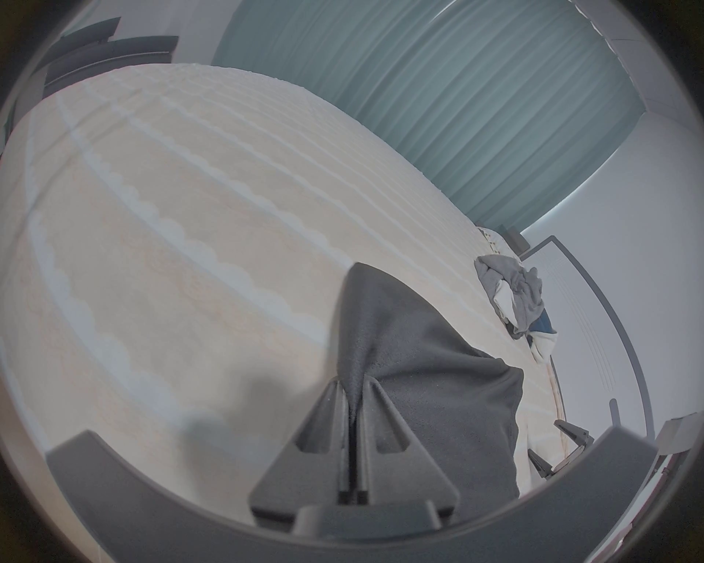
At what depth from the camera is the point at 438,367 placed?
148mm

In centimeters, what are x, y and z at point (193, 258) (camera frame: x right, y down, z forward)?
(-9.6, -1.4, 9.6)

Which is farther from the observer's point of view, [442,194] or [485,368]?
[442,194]

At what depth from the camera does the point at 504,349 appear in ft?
1.03

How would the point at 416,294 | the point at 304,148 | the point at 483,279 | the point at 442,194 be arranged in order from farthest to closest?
the point at 442,194, the point at 483,279, the point at 304,148, the point at 416,294

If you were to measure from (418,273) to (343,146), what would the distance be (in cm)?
35.7

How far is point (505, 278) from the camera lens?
431 mm

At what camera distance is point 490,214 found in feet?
4.46

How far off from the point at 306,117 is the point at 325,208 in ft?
1.36

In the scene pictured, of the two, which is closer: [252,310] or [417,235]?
[252,310]

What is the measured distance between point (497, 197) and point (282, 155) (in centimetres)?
172.6

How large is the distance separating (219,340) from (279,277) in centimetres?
5.7

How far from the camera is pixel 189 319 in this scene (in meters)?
0.08

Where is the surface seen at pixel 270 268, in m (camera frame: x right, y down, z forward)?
(-0.055, -0.009, 0.126)

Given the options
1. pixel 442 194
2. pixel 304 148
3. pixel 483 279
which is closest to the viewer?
pixel 304 148

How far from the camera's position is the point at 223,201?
13.0 cm

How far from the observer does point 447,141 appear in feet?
3.58

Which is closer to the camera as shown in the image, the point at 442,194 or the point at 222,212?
the point at 222,212

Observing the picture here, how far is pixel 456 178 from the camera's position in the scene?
1.25 metres

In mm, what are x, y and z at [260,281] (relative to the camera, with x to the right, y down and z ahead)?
(-58, 0, 116)

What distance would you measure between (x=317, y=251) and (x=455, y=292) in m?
0.24

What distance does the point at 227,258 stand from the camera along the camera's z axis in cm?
11.0

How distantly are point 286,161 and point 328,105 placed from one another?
1.00 m
